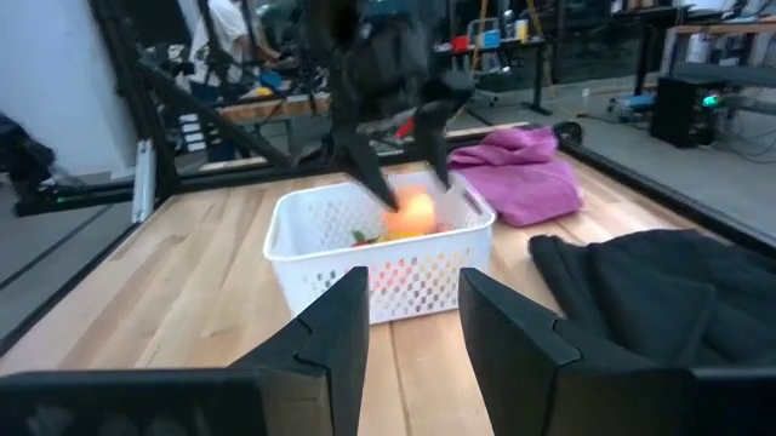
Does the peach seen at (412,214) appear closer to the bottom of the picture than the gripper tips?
No.
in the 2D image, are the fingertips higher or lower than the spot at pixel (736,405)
The fingertips are higher in the 2D image.
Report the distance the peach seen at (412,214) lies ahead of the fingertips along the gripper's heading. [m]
About 0.273 metres, forward only.
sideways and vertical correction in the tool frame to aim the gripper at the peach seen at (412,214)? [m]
You'd move 0.015 metres right and 0.080 metres down.
